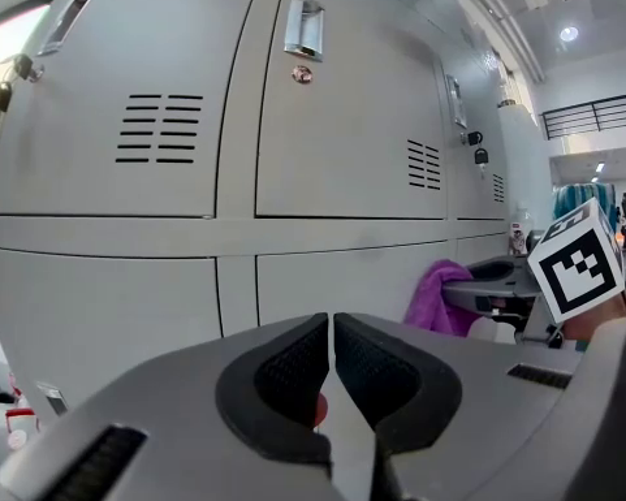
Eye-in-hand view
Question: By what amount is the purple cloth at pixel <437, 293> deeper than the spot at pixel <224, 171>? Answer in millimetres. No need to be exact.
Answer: 77 millimetres

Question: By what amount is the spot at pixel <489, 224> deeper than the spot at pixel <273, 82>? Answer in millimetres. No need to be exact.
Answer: 172 millimetres

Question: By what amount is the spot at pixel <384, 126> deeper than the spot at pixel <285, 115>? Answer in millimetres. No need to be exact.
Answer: 38 millimetres

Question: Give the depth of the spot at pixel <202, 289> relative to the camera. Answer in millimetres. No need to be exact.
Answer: 146 millimetres

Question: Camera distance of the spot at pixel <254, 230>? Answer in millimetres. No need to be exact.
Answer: 154 millimetres

